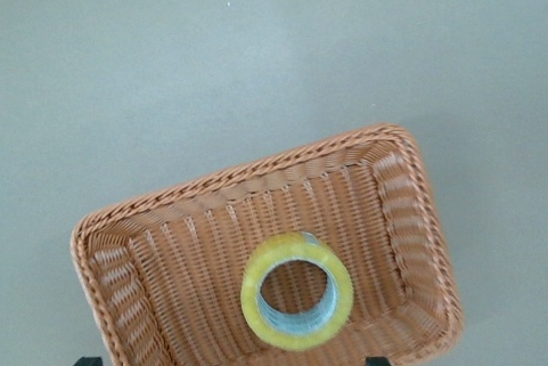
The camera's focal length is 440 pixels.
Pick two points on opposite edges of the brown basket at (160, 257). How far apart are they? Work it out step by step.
Physical span ≈ 33.5 cm
Edges: (103, 334), (439, 230)
Span in the image = sqrt((439 - 103)^2 + (334 - 230)^2) = 352 px
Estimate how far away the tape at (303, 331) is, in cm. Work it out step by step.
Physical span ≈ 10.9 cm
Edges: (254, 332), (333, 253)
Span in the image = sqrt((333 - 254)^2 + (332 - 253)^2) = 112 px
Depth = focal length * physical span / span in the image = 440 * 10.9 / 112 = 42.8 cm
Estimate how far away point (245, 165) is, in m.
0.41
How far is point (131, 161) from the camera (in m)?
0.46
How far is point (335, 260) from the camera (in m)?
0.43
